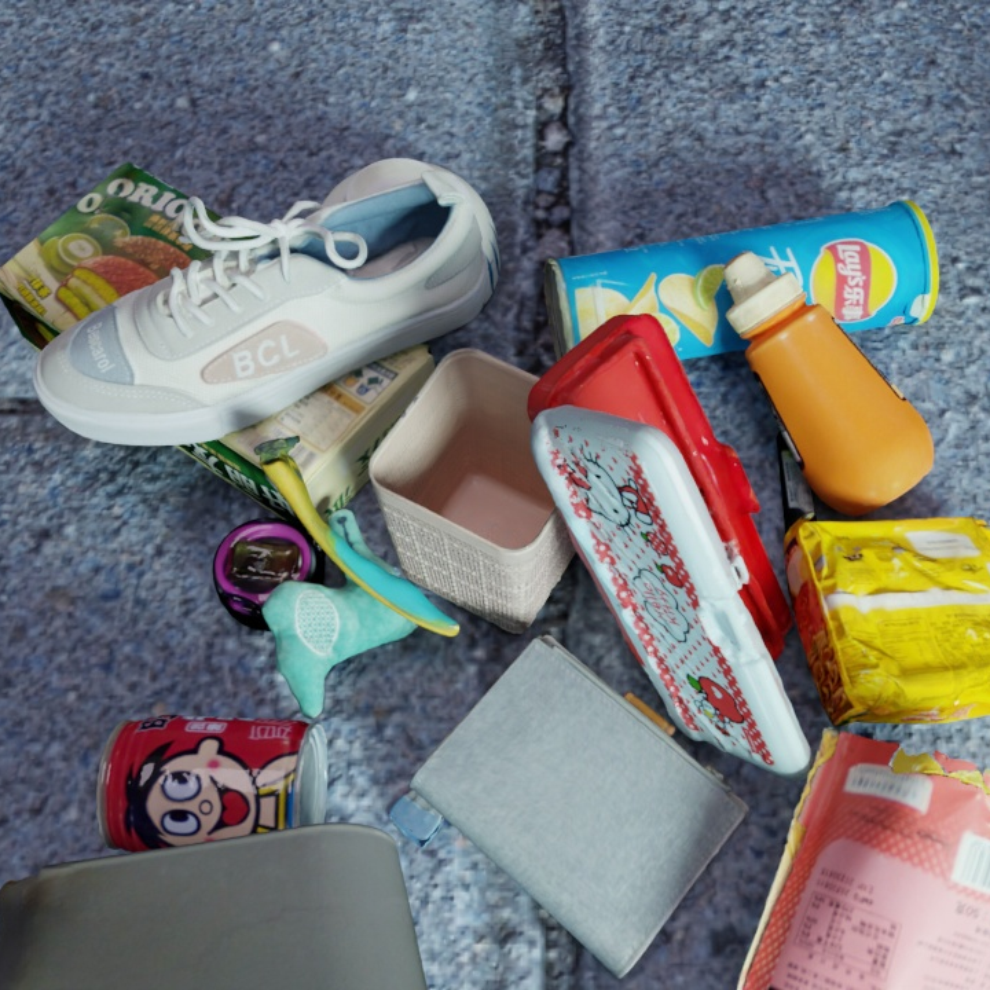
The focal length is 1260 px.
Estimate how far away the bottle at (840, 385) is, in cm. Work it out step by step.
Edges: (745, 251), (875, 510)
Real size ≈ 15.2 cm
Apparent size = sqrt((875 - 745)^2 + (510 - 251)^2) = 290 px
Depth = focal length * real size / apparent size = 1260 * 15.2 / 290 = 66.0 cm
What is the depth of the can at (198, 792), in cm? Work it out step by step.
Edges: (97, 783), (326, 783)
Real size ≈ 10.7 cm
Apparent size = 326 - 97 = 229 px
Depth = focal length * real size / apparent size = 1260 * 10.7 / 229 = 58.9 cm
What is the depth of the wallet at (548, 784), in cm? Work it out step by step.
Edges: (459, 722), (689, 890)
Real size ≈ 13.4 cm
Apparent size = sqrt((689 - 459)^2 + (890 - 722)^2) = 285 px
Depth = focal length * real size / apparent size = 1260 * 13.4 / 285 = 59.2 cm
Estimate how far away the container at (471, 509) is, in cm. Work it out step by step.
Edges: (458, 349), (519, 633)
Real size ≈ 14.5 cm
Apparent size = sqrt((519 - 458)^2 + (633 - 349)^2) = 290 px
Depth = focal length * real size / apparent size = 1260 * 14.5 / 290 = 63.0 cm
